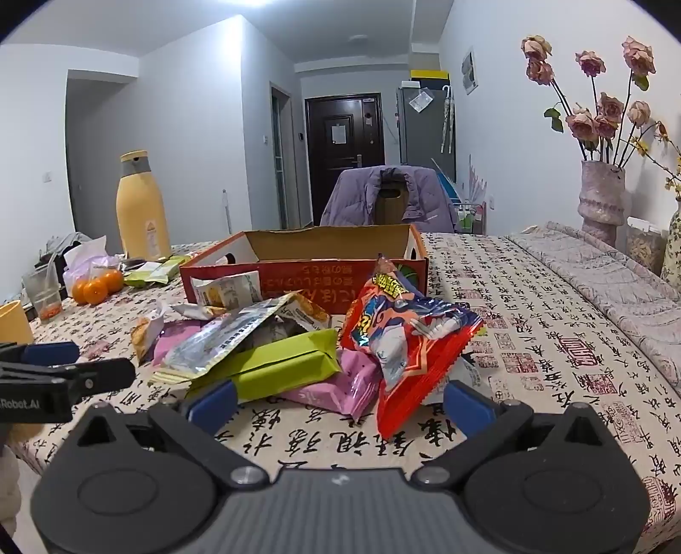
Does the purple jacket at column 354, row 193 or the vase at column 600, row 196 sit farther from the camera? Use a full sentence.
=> Comparing how far the purple jacket at column 354, row 193 and the vase at column 600, row 196 are from the camera, the farther is the purple jacket.
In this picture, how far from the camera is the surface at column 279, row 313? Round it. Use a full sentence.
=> In this image, the depth of the surface at column 279, row 313 is roughly 0.3 metres.
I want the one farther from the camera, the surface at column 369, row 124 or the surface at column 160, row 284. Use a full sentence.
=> When the surface at column 369, row 124 and the surface at column 160, row 284 are compared by camera distance, the farther is the surface at column 369, row 124.
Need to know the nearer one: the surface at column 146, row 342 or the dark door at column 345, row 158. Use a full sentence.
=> In the comparison between the surface at column 146, row 342 and the dark door at column 345, row 158, the closer to the camera is the surface at column 146, row 342.
